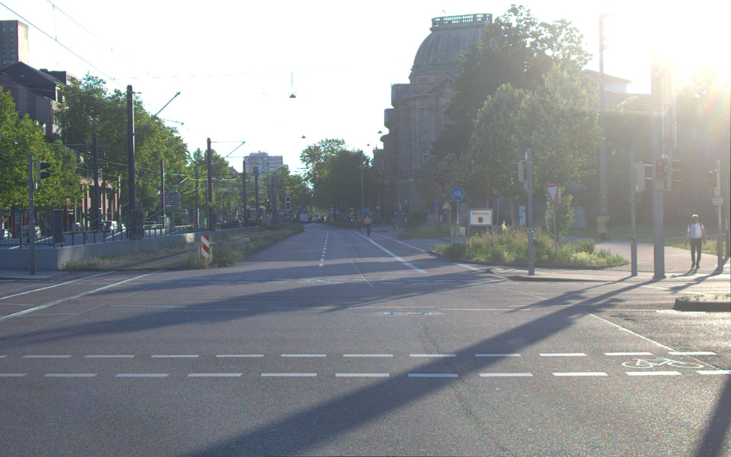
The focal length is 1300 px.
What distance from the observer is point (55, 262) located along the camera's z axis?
128 feet

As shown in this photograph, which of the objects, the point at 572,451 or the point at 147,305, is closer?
the point at 572,451

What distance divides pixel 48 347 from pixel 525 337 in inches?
233

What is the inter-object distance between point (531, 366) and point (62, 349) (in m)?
5.58

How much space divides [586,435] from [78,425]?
3.72 meters

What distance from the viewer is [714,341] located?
15851 millimetres

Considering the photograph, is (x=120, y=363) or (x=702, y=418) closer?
(x=702, y=418)

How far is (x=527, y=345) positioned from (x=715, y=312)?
20.7 ft

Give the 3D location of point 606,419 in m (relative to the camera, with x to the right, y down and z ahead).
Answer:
(1.84, 1.47, 9.87)

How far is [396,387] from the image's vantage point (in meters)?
12.0

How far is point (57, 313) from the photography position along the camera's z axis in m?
21.2

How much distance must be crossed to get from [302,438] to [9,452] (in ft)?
6.44

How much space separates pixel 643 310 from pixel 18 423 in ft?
43.7

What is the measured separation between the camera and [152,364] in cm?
1368

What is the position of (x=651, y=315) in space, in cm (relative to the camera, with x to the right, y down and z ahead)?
(447, 140, 2015)

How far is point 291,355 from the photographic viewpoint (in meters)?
14.6

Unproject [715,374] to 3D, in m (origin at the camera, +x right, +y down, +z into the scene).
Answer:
(3.40, 1.45, 12.57)

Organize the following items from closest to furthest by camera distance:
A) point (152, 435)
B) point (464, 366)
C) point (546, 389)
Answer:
point (152, 435)
point (546, 389)
point (464, 366)

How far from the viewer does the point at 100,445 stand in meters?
8.84

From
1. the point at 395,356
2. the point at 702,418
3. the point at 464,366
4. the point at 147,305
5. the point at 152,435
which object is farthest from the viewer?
the point at 147,305

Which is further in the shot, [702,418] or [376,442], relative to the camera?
[702,418]

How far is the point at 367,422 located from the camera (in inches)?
386

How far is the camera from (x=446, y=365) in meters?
13.5
